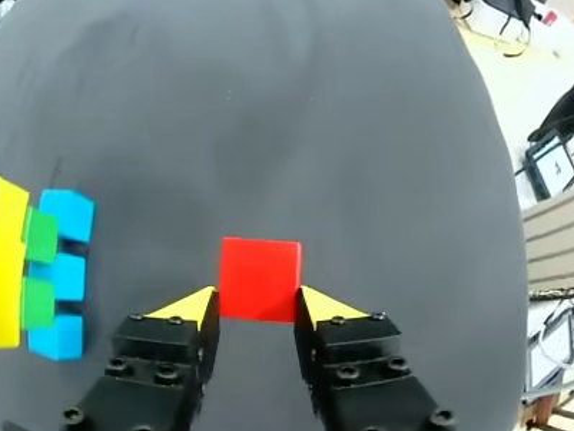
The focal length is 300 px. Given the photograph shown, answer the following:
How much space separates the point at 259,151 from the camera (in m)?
0.202

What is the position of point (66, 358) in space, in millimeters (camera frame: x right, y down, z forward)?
(-140, 102, 144)

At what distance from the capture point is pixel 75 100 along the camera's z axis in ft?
0.697

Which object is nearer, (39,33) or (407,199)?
(407,199)

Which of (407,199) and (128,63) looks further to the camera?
(128,63)

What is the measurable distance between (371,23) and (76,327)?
1.155ft

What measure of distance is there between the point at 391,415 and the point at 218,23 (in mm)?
298

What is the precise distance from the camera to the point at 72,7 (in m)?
0.250

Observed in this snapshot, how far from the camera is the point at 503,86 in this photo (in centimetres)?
111.7

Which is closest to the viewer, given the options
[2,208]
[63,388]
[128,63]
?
[2,208]

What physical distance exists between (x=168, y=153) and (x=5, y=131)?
21.6 centimetres

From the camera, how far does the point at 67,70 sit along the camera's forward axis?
222 millimetres

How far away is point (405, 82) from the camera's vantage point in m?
0.220

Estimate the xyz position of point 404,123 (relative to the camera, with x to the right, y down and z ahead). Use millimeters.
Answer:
(91, -67, 210)

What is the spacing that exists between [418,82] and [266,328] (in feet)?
0.728

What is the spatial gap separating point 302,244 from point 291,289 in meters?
0.077

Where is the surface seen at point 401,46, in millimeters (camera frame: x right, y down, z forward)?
(109, -149, 230)

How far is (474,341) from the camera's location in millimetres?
172

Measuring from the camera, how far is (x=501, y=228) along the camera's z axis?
0.191 metres

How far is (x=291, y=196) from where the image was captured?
195mm

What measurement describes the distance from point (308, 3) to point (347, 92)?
11.6cm

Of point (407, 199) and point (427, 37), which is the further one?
point (427, 37)

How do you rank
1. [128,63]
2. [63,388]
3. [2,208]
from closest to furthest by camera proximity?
[2,208]
[63,388]
[128,63]
